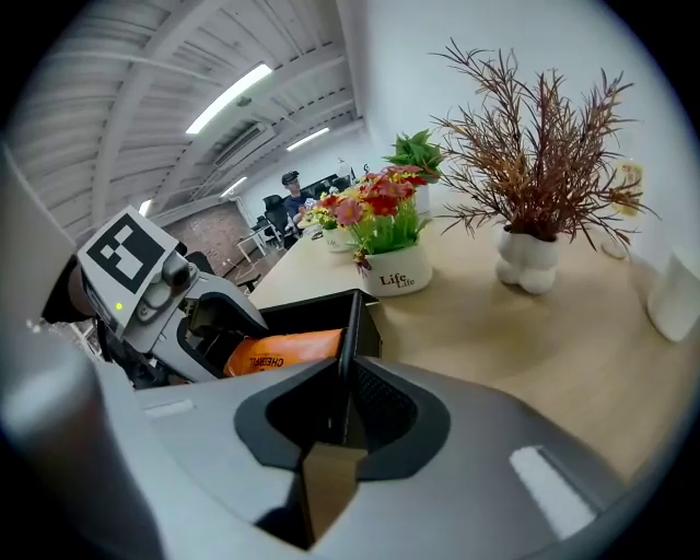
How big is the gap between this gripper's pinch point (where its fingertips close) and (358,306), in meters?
0.052

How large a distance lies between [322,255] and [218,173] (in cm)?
487.5

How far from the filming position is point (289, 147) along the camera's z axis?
3.641m

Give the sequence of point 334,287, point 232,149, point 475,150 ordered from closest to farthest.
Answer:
point 475,150, point 334,287, point 232,149

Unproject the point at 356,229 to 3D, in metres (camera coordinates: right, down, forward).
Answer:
(0.009, -0.069, 0.224)

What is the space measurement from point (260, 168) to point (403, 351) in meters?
5.640

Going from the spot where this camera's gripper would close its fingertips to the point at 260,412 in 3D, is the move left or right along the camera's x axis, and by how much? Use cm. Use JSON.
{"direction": "left", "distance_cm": 2.1}

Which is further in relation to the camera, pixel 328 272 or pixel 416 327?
pixel 328 272

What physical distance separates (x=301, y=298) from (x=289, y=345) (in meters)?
0.236

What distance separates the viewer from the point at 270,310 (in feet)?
0.627

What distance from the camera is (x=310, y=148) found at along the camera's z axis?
3811 mm

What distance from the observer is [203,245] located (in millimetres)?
3746

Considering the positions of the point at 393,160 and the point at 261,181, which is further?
the point at 261,181

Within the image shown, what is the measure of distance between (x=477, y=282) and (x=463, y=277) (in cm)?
2.6

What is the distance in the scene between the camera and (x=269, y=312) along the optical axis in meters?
0.190

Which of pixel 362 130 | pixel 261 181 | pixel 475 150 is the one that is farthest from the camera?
pixel 261 181

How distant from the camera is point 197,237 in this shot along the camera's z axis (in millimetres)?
3577

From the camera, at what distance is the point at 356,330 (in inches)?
5.21

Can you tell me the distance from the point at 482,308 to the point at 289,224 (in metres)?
2.194

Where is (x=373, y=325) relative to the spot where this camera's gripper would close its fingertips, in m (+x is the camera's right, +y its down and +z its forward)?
(0.034, -0.001, 0.072)

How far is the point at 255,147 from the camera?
290.5cm

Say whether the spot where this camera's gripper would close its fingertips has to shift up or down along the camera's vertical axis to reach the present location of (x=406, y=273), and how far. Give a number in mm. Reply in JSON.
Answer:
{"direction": "up", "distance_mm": 60}

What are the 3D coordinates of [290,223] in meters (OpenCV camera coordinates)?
(-0.747, -0.693, 1.959)

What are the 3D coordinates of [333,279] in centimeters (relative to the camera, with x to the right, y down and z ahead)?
(-4.0, 0.2, 39.5)

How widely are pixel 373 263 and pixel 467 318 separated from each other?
15.1 cm

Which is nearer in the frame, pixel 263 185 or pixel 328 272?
pixel 328 272

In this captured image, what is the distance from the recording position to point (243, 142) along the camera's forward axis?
251.2 centimetres
